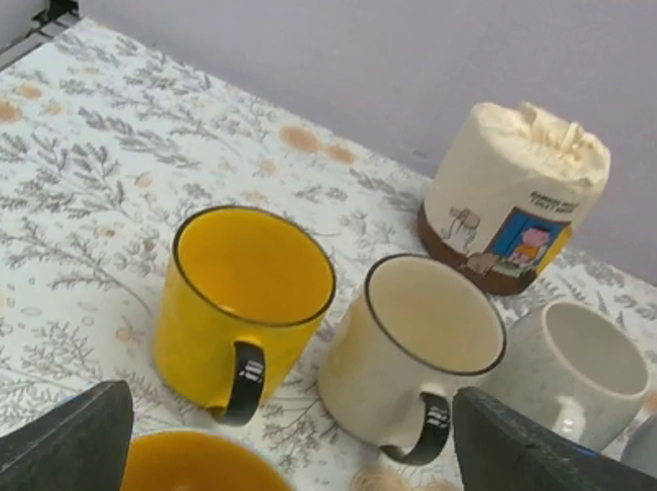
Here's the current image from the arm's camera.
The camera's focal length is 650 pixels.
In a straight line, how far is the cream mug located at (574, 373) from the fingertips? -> 268 millimetres
